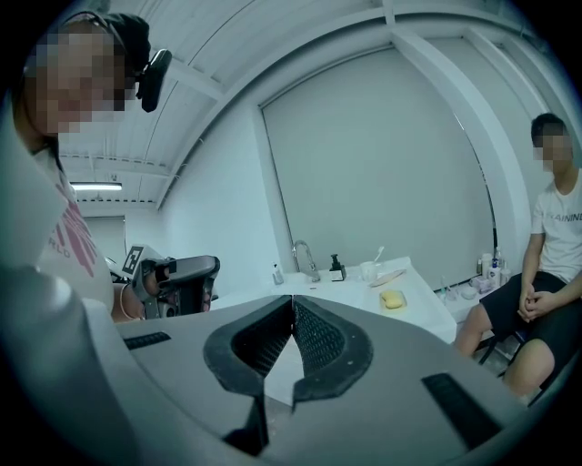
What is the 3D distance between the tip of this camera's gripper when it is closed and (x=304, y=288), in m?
0.680

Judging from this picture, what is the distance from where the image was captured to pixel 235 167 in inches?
45.87

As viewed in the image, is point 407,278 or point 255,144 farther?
point 255,144

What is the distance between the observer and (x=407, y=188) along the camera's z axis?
0.670 m

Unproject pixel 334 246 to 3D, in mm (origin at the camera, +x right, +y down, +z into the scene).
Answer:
(314, 111, 940)

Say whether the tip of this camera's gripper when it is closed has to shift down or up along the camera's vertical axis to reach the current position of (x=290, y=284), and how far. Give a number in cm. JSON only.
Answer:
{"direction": "down", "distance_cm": 28.4}

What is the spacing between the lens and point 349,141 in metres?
0.821

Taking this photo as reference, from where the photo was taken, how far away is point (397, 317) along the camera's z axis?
0.268 m

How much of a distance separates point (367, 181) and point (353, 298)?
71.2 centimetres

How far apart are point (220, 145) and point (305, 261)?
1532mm

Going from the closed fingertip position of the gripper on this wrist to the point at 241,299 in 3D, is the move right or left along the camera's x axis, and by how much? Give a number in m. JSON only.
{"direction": "left", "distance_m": 0.270}

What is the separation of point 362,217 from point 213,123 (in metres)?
2.072

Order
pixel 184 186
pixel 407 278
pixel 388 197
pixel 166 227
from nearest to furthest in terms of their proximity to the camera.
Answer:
1. pixel 407 278
2. pixel 388 197
3. pixel 184 186
4. pixel 166 227

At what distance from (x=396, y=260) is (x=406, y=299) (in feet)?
1.060

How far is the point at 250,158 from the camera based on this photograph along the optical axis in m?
1.060

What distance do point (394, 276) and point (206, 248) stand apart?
1.806m

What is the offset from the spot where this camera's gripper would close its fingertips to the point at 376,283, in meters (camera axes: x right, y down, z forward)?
(0.367, 0.166, 0.385)

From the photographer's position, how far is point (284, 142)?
3.580 ft

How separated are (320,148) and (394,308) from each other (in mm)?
1054

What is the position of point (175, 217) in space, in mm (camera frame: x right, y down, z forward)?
(-2267, -267, 2245)

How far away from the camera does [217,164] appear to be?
52.56 inches

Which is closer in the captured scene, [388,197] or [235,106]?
[388,197]

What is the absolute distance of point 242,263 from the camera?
1.178m

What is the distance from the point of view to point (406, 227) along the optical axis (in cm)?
69.4

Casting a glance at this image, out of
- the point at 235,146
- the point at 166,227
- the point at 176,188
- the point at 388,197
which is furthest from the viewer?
the point at 166,227

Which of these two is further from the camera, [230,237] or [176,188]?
[176,188]

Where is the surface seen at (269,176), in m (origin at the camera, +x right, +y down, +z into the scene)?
(-0.165, -0.445, 1.070)
